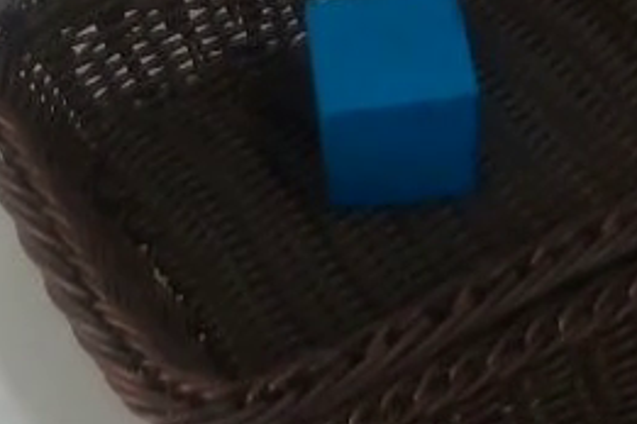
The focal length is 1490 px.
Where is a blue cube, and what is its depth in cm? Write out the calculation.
Pixel: (396, 86)
Edges: (318, 104), (476, 87)
Apparent size = √((476 - 318)² + (104 - 87)²) = 159 px
True size ≈ 4.9 cm
Distance from the camera = focal length · true size / apparent size = 1490 · 4.9 / 159 = 45.9 cm
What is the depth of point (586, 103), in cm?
52.6
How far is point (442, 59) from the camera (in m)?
0.466
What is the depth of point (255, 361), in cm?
46.8
